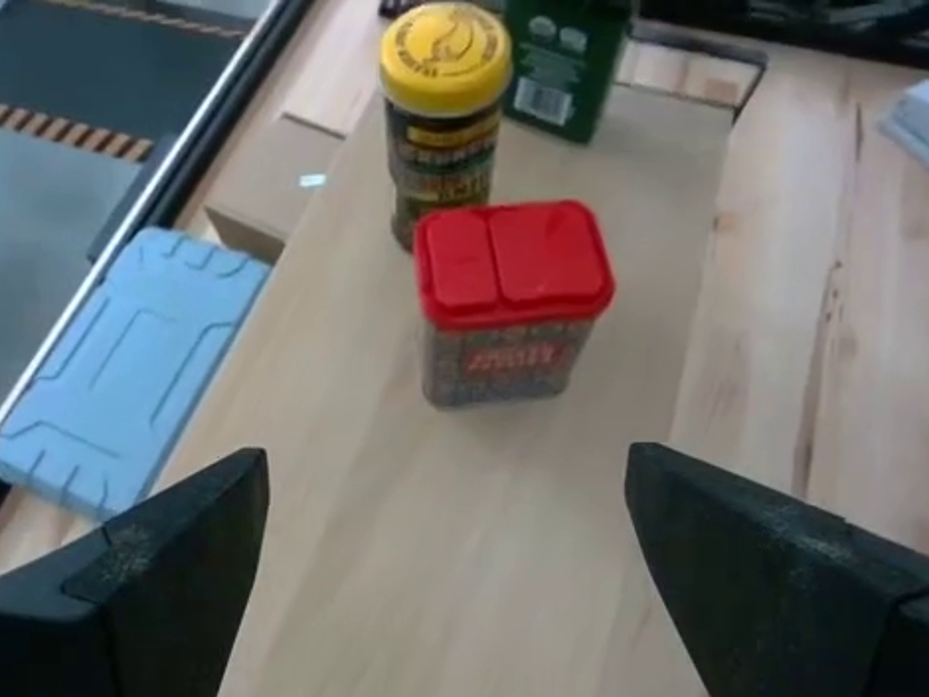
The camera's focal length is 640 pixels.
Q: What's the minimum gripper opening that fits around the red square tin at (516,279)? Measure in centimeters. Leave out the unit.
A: 6.4
